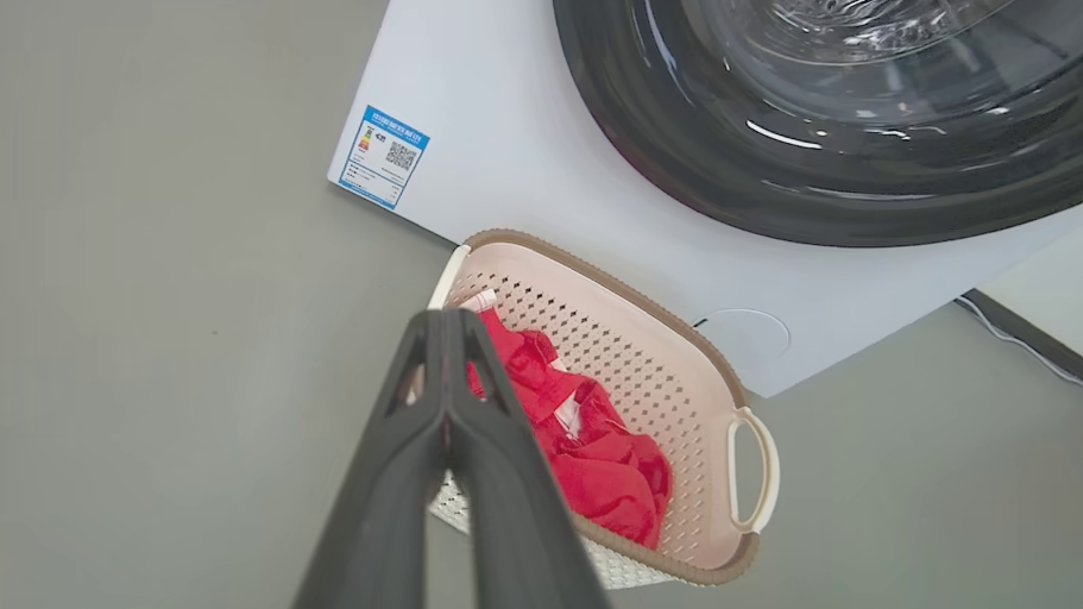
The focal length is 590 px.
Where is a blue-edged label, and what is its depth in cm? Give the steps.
Location: (390, 145)
Edge pixels: (353, 144), (411, 173)
Apparent size = sqrt((411 - 353)^2 + (173 - 144)^2) = 65 px
Physical size: about 6.4 cm
Depth = focal length * physical size / apparent size = 590 * 6.4 / 65 = 58.1 cm
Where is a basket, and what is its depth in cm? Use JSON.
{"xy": [628, 344], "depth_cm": 55.5}
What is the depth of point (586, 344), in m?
0.568
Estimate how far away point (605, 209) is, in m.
0.557
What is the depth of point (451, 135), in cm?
54.2
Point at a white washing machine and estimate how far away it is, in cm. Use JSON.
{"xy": [786, 62], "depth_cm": 45.4}
